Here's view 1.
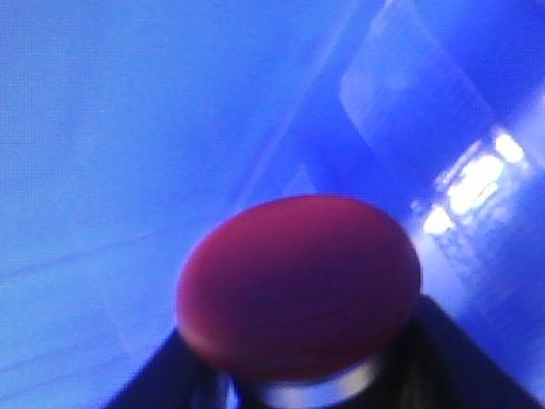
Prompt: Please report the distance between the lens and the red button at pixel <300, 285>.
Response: 92 mm

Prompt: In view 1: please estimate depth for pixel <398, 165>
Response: 151 mm

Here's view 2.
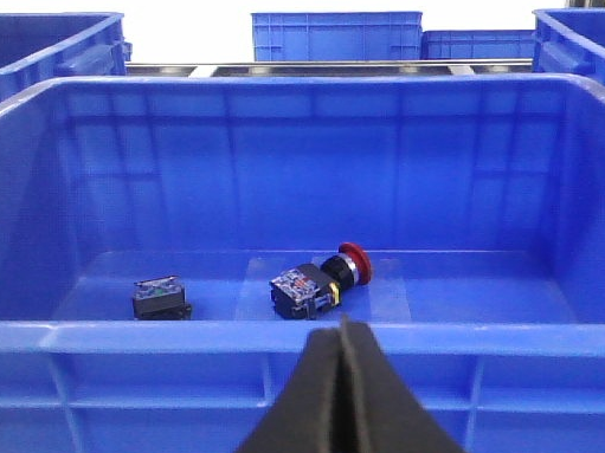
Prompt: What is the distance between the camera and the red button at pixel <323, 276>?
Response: 455 mm

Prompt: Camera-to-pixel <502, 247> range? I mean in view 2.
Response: 520 mm

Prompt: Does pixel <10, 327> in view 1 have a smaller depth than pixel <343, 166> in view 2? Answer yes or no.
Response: Yes

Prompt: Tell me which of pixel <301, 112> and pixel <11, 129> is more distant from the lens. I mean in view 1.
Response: Pixel <301, 112>

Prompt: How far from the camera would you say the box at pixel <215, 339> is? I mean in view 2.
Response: 186 mm

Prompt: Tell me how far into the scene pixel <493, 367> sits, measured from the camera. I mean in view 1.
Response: 87 mm

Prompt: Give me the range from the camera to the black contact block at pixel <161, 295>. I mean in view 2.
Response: 434 mm

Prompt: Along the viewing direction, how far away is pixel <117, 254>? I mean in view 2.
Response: 536 mm

